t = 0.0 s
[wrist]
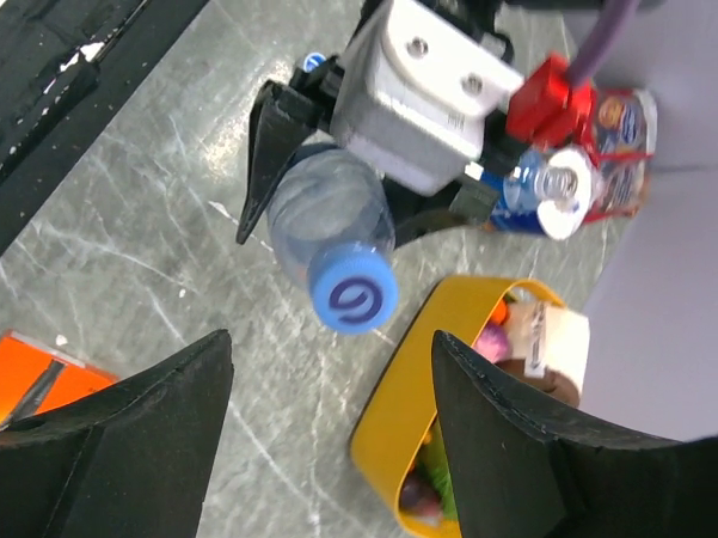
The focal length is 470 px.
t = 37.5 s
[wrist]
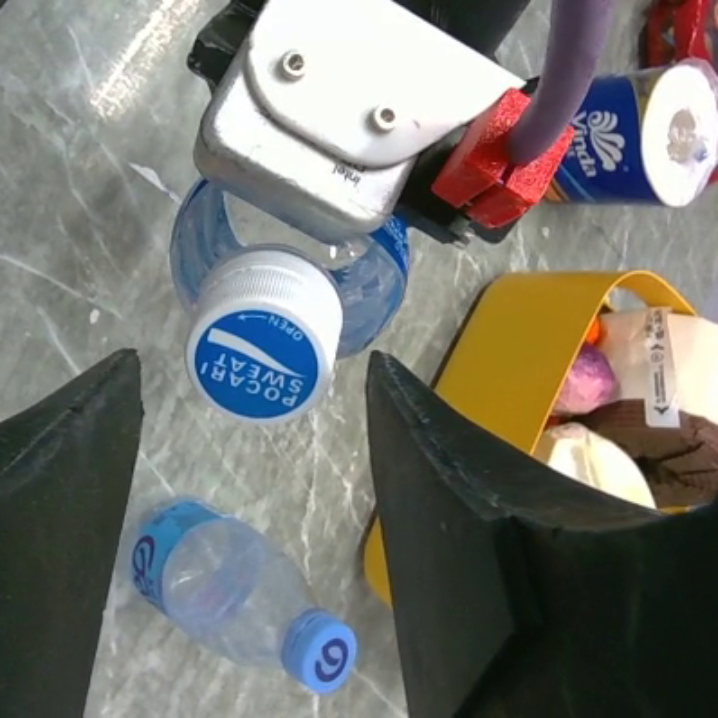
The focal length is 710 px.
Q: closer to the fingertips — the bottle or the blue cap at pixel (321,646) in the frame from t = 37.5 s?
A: the blue cap
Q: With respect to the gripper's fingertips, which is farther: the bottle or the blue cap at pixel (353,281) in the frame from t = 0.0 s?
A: the bottle
